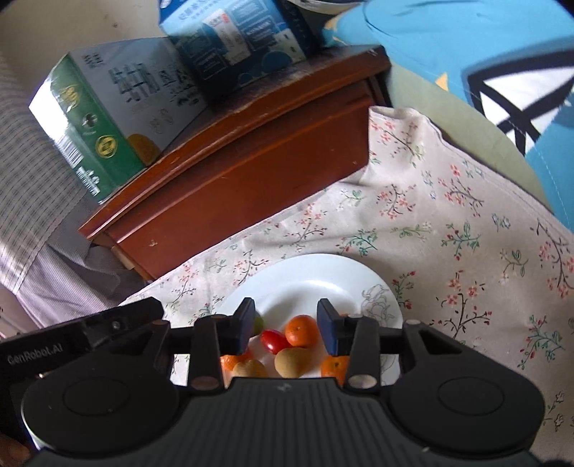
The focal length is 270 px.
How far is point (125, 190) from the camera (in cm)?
29.8
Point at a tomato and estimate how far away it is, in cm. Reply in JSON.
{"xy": [272, 340], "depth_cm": 22.8}
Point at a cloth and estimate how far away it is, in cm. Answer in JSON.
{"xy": [448, 234], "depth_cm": 22.6}
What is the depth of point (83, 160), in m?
0.270
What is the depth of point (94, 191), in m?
0.304
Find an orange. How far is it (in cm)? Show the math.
Position in the image: (301, 329)
Edges: (297, 315), (305, 348)
Size in the image = √((305 - 297)² + (348 - 315)²) = 34 px
Actual size ≈ 2.9 cm
Depth = focal length · actual size / size in the image = 270 · 2.9 / 34 = 23.0 cm
